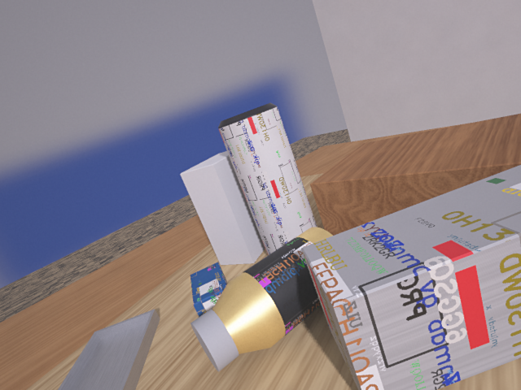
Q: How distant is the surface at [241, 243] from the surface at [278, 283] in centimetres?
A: 11.5 cm
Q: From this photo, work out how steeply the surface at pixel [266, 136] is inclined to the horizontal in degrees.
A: 90 deg
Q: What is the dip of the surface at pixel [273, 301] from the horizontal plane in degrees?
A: 61 deg
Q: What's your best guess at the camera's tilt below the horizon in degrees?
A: 15 deg
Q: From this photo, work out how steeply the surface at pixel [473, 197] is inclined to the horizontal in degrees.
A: 0 deg
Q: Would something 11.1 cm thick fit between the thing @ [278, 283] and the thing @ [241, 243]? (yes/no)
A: No
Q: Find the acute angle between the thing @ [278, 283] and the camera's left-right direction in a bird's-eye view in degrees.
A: 33 deg
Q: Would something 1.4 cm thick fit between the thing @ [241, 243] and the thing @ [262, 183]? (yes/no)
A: No
